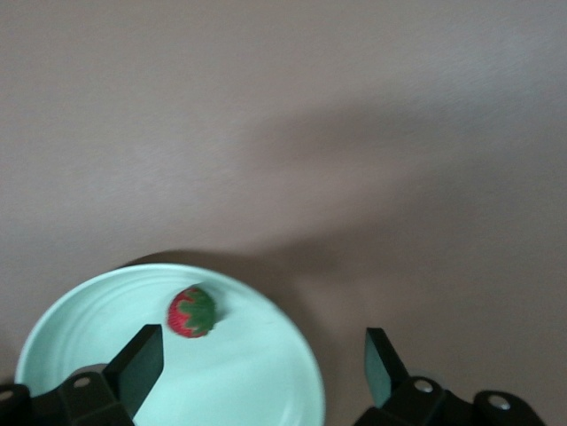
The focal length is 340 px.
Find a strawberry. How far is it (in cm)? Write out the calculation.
Location: (191, 308)
Edges: (191, 287), (191, 336)
Span in the image = 336 - 287 = 49 px
True span ≈ 3.0 cm
Distance from the camera = focal length · true span / span in the image = 340 · 3.0 / 49 = 20.8 cm
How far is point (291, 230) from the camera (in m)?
0.228
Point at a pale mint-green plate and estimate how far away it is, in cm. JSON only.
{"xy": [251, 373], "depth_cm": 24.1}
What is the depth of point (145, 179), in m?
0.222
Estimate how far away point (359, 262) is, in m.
0.232
